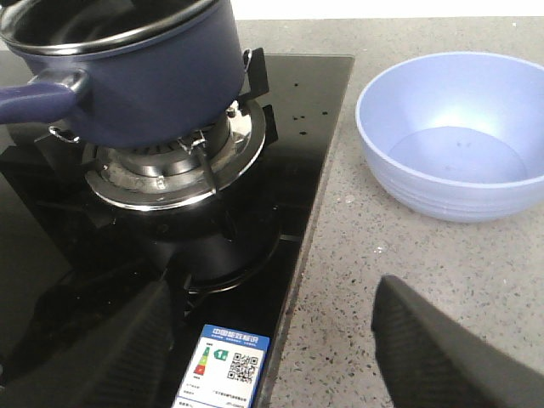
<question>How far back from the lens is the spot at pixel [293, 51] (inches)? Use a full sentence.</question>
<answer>The spot at pixel [293, 51] has a depth from the camera of 21 in.</answer>
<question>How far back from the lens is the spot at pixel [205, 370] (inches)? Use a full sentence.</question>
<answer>The spot at pixel [205, 370] has a depth from the camera of 10 in.</answer>
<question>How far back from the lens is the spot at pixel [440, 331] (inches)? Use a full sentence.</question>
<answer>The spot at pixel [440, 331] has a depth from the camera of 3 in.</answer>
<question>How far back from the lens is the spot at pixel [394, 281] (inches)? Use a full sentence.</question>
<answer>The spot at pixel [394, 281] has a depth from the camera of 4 in.</answer>
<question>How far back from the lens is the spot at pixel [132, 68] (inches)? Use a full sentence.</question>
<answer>The spot at pixel [132, 68] has a depth from the camera of 11 in.</answer>
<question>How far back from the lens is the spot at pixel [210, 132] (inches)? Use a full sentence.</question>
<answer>The spot at pixel [210, 132] has a depth from the camera of 14 in.</answer>
